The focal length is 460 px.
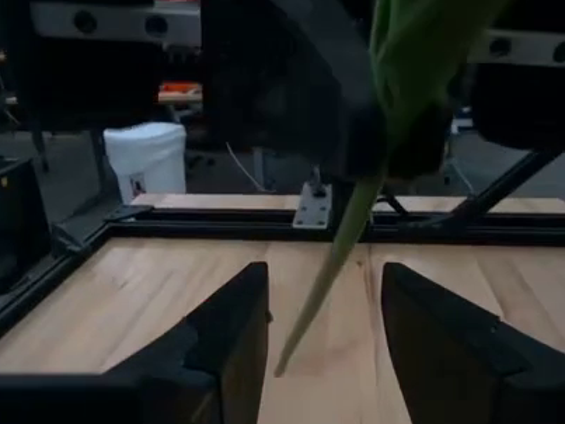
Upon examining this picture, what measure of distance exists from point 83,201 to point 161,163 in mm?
844

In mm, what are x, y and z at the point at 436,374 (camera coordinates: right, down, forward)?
(26, 27, 76)

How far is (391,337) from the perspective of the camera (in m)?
0.096

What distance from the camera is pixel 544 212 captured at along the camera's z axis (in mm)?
655

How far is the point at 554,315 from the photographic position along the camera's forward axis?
0.470m

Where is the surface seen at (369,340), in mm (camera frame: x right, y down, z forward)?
(86, 127, 450)

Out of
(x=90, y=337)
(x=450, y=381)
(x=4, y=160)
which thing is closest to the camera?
(x=450, y=381)

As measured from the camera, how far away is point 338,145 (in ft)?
0.236

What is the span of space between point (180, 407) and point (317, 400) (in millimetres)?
368

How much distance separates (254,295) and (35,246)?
2514mm

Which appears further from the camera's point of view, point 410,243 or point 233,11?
point 410,243

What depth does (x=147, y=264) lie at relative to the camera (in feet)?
2.020

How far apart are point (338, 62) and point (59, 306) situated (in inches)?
21.42

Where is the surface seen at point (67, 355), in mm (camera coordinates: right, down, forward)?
(-211, 142, 450)

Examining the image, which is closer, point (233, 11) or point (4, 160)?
point (233, 11)

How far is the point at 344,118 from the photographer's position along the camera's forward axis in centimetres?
6.9

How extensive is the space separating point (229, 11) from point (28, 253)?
245.7cm

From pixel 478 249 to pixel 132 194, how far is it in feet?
7.128

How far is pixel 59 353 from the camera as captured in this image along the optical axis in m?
0.455

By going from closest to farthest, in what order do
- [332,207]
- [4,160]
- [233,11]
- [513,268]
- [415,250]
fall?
[233,11], [513,268], [415,250], [332,207], [4,160]

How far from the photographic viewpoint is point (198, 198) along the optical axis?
0.820 m

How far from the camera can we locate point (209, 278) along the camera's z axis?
0.573 meters
